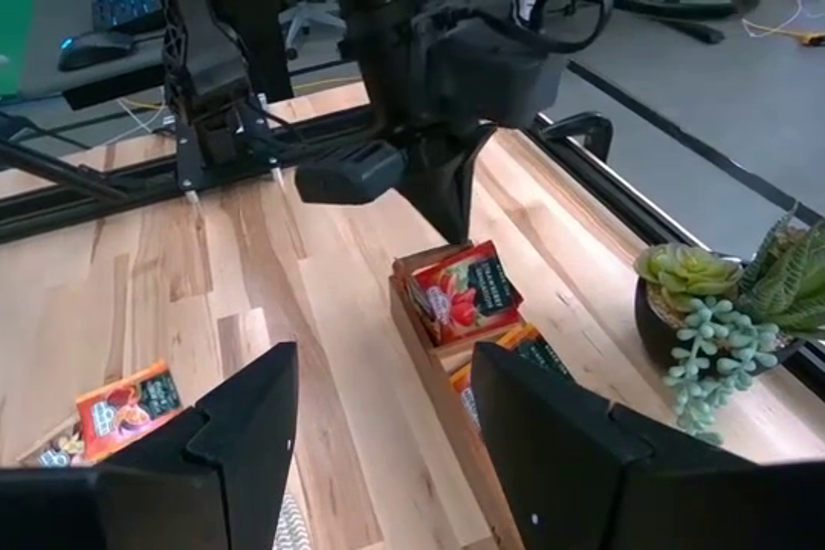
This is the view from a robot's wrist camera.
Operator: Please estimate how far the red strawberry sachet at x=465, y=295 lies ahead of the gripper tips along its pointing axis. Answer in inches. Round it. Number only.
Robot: 9
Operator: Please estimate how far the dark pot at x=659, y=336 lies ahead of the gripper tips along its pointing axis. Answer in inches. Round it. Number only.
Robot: 8
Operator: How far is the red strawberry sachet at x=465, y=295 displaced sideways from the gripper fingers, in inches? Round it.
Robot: 3 right
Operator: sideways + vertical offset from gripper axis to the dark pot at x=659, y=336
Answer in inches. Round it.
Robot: 8 right and 4 down
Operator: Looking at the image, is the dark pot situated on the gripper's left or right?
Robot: right
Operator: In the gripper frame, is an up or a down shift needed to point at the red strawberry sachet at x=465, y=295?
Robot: down
